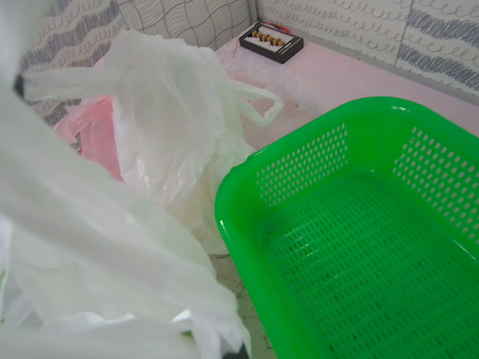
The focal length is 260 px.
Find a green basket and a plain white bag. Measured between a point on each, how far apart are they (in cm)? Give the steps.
Green basket: at (408, 248), depth ≈ 30.4 cm
Plain white bag: at (178, 103), depth ≈ 25.2 cm
Difference across the image ≈ 29.8 cm
Depth difference = 30.4 - 25.2 = 5.2 cm
Total distance = sqrt(difference across the image^2 + depth difference^2) = sqrt(29.8^2 + 5.2^2) = 30.3 cm
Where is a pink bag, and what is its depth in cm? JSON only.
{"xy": [88, 119], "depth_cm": 36.5}
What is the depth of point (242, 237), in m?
0.288
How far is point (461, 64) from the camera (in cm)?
40.2
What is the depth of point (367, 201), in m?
0.346
